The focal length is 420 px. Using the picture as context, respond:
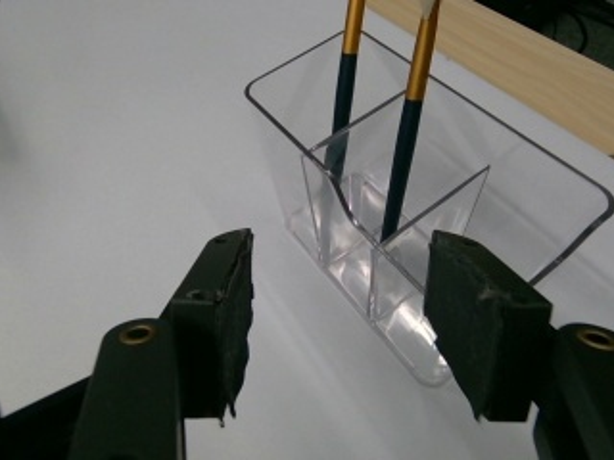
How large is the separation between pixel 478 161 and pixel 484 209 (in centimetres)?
2.9

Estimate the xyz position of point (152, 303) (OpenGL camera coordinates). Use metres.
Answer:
(-0.090, -0.043, -0.241)

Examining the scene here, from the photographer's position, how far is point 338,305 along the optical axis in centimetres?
22.6

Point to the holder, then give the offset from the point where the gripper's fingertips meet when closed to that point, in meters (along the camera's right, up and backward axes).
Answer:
(509,204), offset (0.077, 0.017, -0.062)

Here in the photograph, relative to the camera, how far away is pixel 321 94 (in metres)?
0.20

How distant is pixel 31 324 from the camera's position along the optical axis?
0.801 feet

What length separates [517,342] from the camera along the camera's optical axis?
0.231 feet

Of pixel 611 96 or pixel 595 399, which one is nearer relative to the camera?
pixel 595 399

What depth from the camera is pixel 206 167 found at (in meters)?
0.29

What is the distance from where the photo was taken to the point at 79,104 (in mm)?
351

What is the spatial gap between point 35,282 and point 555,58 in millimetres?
429

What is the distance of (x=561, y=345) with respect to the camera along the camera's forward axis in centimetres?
6.7

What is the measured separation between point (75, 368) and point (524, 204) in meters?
0.24

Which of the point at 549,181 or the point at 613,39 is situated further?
the point at 613,39

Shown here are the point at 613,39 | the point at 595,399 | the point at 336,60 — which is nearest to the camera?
the point at 595,399

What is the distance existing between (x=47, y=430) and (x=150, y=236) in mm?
217

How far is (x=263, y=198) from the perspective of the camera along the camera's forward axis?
0.27 metres

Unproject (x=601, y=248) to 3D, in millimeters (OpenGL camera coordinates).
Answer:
(160, -10, -229)
